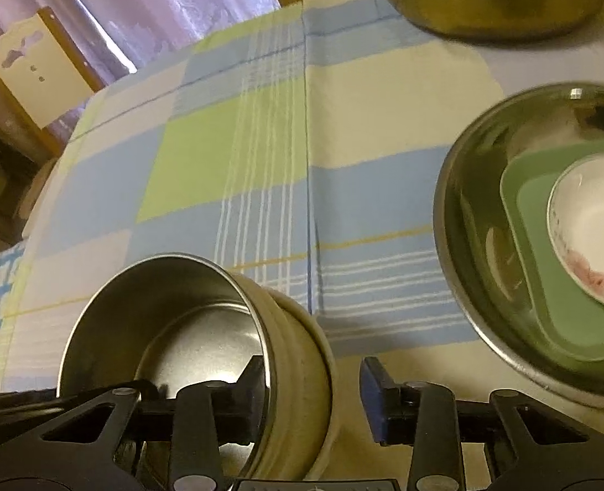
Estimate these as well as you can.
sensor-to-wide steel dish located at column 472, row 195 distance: 223 millimeters
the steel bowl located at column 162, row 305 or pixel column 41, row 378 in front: The steel bowl located at column 162, row 305
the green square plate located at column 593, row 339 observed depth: 171 millimeters
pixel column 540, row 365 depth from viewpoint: 158 millimeters
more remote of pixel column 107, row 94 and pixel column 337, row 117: Pixel column 107, row 94
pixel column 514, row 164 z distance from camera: 231 millimeters
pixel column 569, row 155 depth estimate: 222 millimeters
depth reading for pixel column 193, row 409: 84 millimeters
